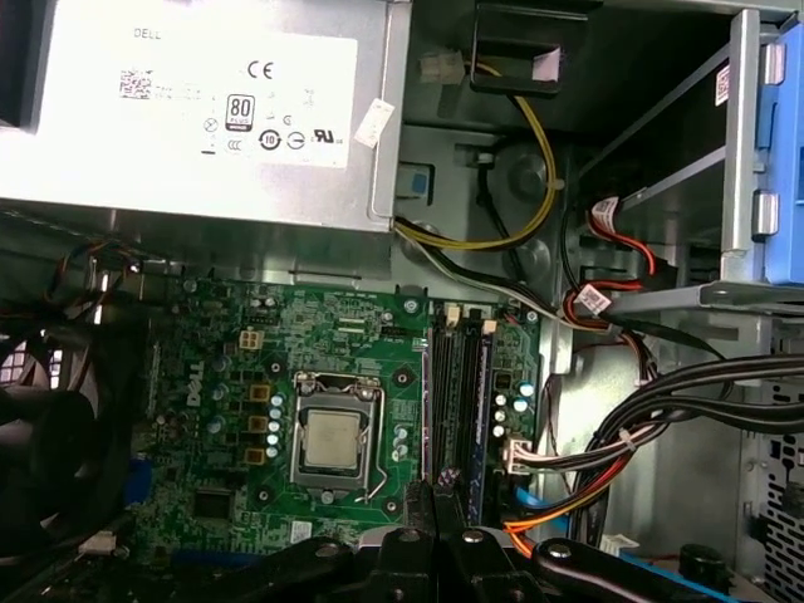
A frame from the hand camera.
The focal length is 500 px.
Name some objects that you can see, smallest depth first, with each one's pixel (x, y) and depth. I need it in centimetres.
- blue metal drive bay: [780, 131], 15.5 cm
- black cooling fan: [65, 415], 19.2 cm
- white cable connector: [445, 68], 22.4 cm
- red cable: [593, 222], 25.3 cm
- yellow cable: [547, 204], 25.7 cm
- white cable connector: [510, 455], 27.1 cm
- green motherboard: [277, 416], 28.5 cm
- silver CPU processor: [339, 417], 28.7 cm

